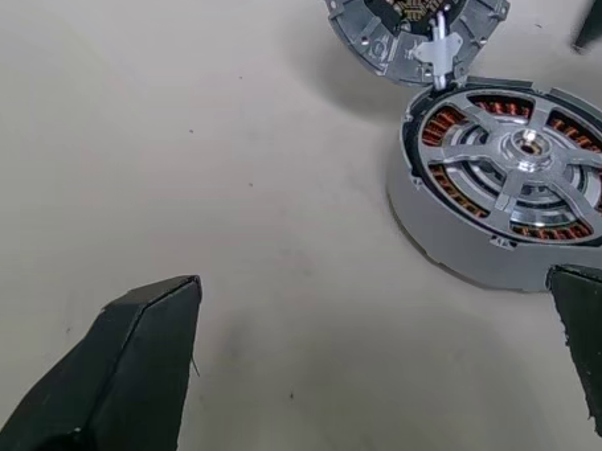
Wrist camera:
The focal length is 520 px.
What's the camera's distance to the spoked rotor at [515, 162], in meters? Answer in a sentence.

The camera is separated from the spoked rotor at [515, 162] by 0.186 m.

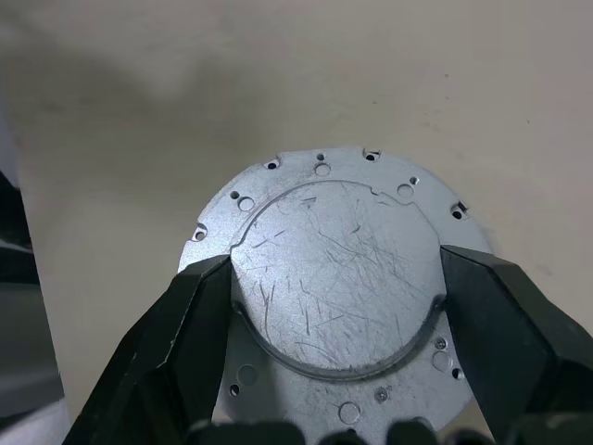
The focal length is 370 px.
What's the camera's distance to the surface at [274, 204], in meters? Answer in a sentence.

The camera is separated from the surface at [274, 204] by 0.104 m.

